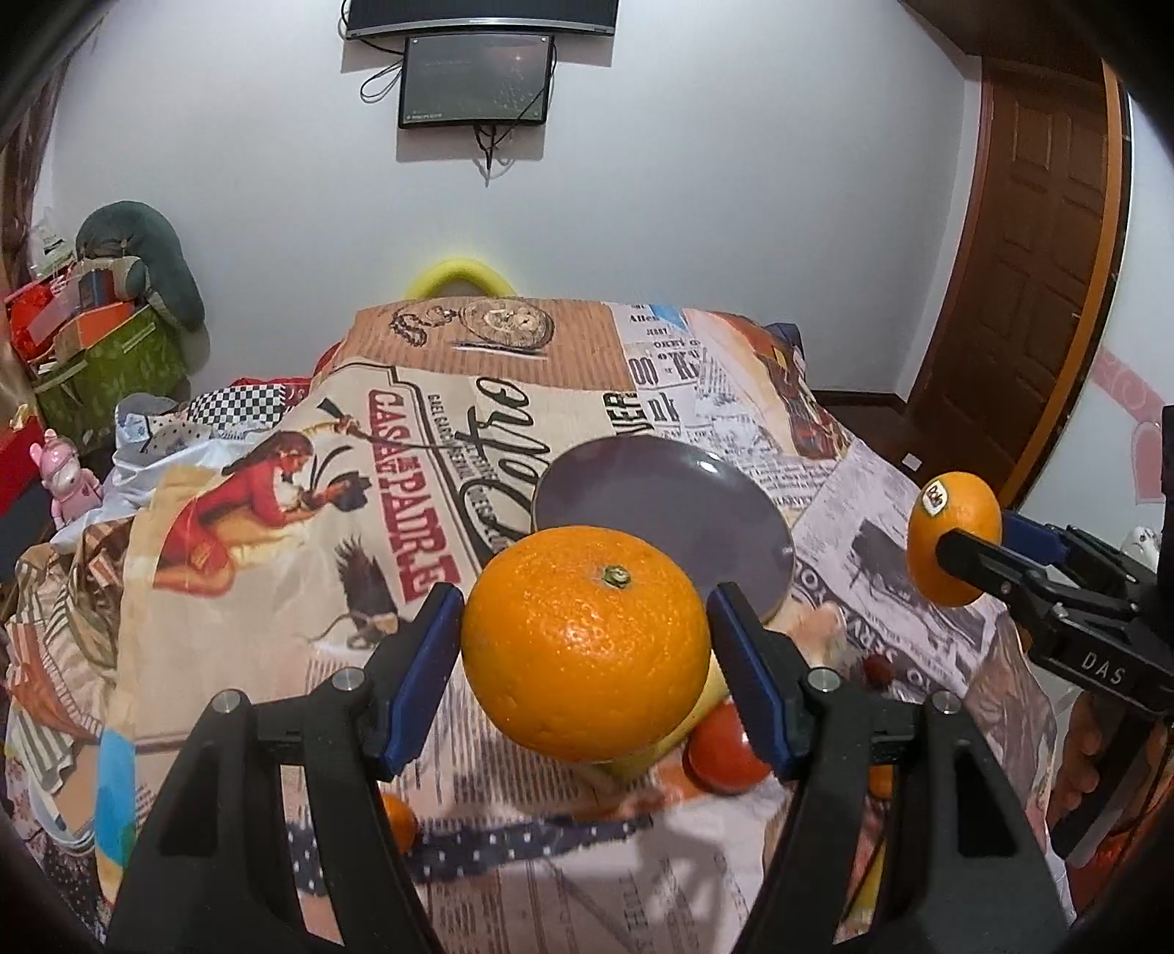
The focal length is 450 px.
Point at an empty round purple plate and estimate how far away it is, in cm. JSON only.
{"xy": [661, 493], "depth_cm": 35.5}
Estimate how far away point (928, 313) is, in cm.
161.8
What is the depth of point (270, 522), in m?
0.258
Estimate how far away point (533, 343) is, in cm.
56.1
